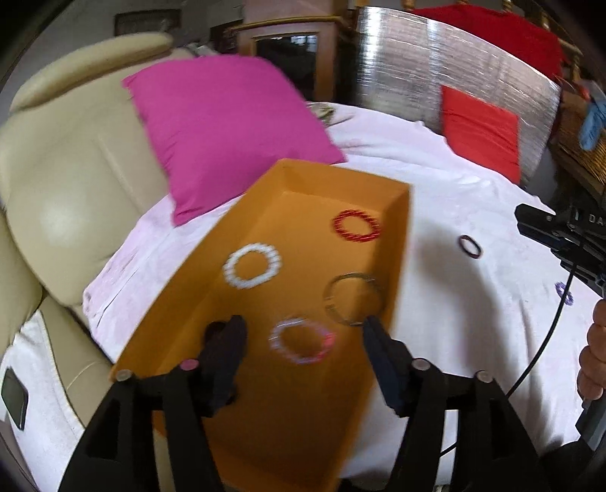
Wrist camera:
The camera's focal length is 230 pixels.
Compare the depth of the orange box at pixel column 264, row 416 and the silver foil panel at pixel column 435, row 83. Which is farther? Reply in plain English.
I'd go with the silver foil panel.
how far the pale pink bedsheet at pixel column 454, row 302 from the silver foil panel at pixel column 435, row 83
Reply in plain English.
Roughly 1.020 meters.
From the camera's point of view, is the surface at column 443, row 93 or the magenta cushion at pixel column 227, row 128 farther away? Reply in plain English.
The farther one is the surface at column 443, row 93.
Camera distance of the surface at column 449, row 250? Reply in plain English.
0.297 meters from the camera.
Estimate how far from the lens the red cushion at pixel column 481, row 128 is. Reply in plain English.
Roughly 0.619 meters from the viewpoint.
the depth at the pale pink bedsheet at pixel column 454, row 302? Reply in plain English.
Around 0.235 meters.
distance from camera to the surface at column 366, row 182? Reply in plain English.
I'd say 0.312 meters.
